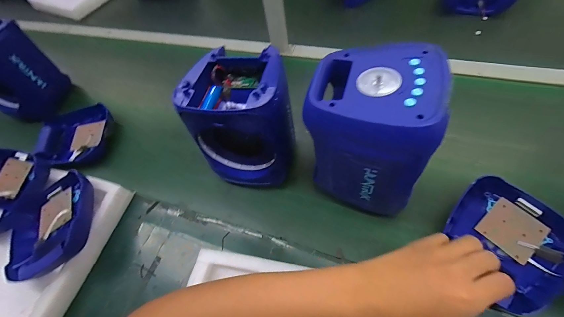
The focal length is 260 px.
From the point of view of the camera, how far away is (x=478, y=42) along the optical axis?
688 mm

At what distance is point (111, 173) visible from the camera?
2.237ft

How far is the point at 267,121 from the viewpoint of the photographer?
39.1cm

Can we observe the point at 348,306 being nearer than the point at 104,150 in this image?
Yes

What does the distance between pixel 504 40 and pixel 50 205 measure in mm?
1131

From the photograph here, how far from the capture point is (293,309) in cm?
28.5

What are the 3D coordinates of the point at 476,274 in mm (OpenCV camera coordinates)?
(197, 118, 265)

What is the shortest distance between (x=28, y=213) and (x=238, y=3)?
121.0 centimetres

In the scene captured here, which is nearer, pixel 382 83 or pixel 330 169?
pixel 382 83

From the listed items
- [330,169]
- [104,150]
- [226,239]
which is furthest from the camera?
[104,150]

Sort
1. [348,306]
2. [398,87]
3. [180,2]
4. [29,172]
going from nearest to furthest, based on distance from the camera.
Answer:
1. [348,306]
2. [398,87]
3. [29,172]
4. [180,2]

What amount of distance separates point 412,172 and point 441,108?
3.89 inches

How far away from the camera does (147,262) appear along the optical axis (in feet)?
1.554

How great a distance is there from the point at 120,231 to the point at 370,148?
1.631 ft

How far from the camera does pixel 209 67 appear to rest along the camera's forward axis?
1.458 feet

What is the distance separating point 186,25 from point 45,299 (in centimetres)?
122.0

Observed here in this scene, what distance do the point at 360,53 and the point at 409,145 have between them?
0.154 m

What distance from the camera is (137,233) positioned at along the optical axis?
0.516 meters

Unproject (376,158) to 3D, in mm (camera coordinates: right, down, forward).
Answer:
(120, -1, 332)

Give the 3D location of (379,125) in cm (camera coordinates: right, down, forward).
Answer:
(11.0, -3.7, 29.7)

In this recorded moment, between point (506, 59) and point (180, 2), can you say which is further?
point (180, 2)

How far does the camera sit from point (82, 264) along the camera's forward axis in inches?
18.11

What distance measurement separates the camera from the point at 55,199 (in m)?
0.519
